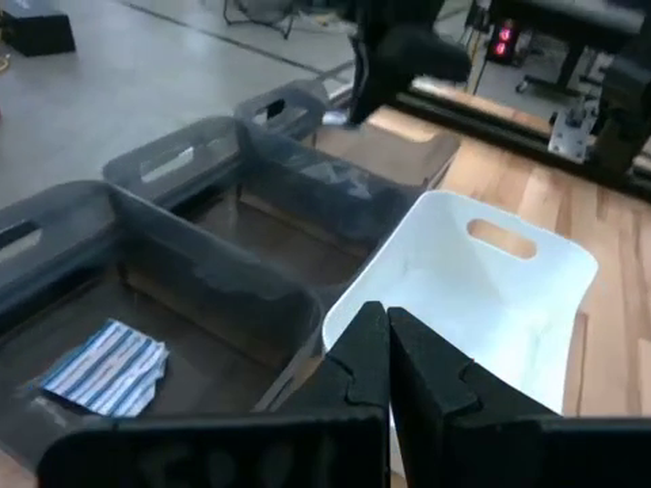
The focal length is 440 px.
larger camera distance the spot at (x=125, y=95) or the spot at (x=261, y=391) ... spot at (x=125, y=95)
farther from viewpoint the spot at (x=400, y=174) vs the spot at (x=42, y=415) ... spot at (x=400, y=174)
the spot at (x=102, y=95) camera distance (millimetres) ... 2501
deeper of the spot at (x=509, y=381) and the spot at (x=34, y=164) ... spot at (x=34, y=164)
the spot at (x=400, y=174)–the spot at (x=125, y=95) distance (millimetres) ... 2495
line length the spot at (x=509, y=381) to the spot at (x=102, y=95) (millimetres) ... 2741
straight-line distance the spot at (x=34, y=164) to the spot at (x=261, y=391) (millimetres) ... 2088
